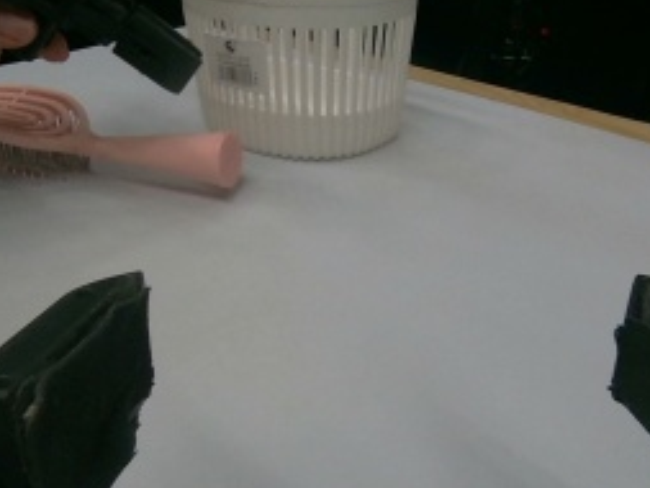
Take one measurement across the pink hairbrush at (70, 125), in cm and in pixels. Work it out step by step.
Physical span ≈ 5.1 cm
Endpoints: (67, 175), (73, 98)
Span in the image = √((73 − 67)² + (175 − 98)²) = 77 px
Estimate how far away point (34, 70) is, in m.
0.523
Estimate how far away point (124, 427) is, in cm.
8.2
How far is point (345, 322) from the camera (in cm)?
23.7
